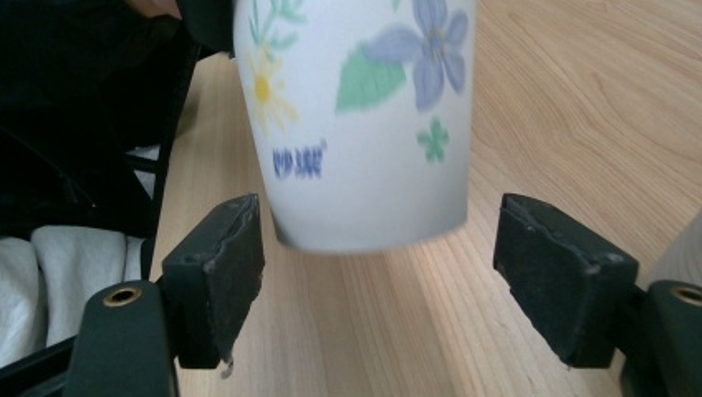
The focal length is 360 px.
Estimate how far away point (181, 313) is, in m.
0.067
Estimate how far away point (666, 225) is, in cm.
18.1
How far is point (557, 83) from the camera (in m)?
0.264
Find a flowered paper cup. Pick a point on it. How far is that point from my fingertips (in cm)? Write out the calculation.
Where the fingertips would meet: pixel (378, 219), depth ≈ 11.2 cm
Flowered paper cup: pixel (356, 66), depth ≈ 7.4 cm
Ahead = object depth - fingertip depth = 7.4 - 11.2 = -3.8 cm
Right of the fingertips ≈ -0.8 cm
Down from the fingertips ≈ -3.4 cm
Distance = √(ahead² + right² + down²) = √((-3.8)² + (-0.8)² + (-3.4)²) = 5.2 cm
